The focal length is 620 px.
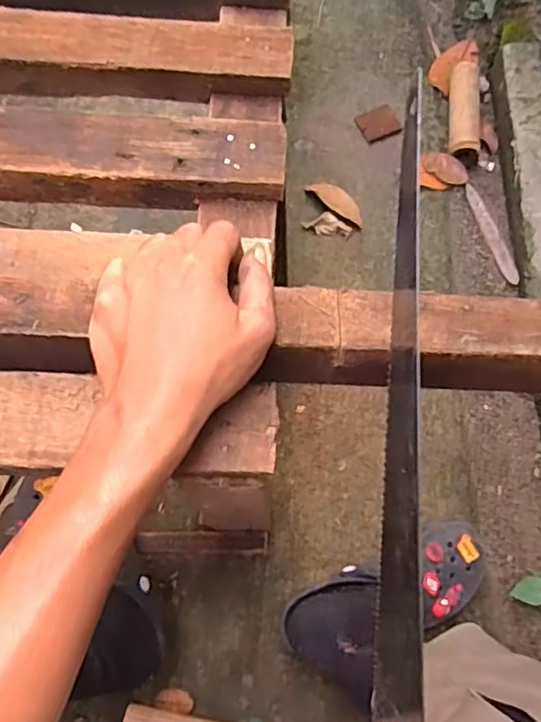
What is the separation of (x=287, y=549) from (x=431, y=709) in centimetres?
25.8

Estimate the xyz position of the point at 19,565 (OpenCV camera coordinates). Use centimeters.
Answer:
(-12.1, 9.8, 31.1)

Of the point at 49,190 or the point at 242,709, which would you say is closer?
the point at 49,190

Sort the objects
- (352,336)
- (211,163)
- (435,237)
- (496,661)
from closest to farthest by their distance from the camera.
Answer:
(352,336)
(211,163)
(496,661)
(435,237)

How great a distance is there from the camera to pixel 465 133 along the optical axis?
3.221 ft

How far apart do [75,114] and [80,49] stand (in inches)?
2.86

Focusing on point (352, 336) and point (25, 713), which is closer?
point (25, 713)

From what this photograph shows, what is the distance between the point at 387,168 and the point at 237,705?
78.0 centimetres

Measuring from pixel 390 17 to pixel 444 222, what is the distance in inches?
17.41

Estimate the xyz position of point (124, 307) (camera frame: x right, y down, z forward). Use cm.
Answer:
(-7.9, -2.9, 34.3)

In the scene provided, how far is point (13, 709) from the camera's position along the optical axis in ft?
0.98

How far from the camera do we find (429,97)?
40.95 inches

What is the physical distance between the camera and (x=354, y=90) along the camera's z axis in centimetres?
105.7

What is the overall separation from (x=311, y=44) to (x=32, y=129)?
2.521 ft

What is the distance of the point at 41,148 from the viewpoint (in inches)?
18.32

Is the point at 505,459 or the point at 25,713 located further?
the point at 505,459

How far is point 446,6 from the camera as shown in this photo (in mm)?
1164

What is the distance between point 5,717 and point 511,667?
473 mm

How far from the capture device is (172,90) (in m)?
0.51

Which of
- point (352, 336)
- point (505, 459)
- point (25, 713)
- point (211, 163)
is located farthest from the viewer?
point (505, 459)

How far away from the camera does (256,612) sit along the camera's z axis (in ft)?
2.48

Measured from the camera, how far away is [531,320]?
1.235 ft

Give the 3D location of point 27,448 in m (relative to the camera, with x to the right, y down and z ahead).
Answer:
(-0.145, 0.052, 0.383)
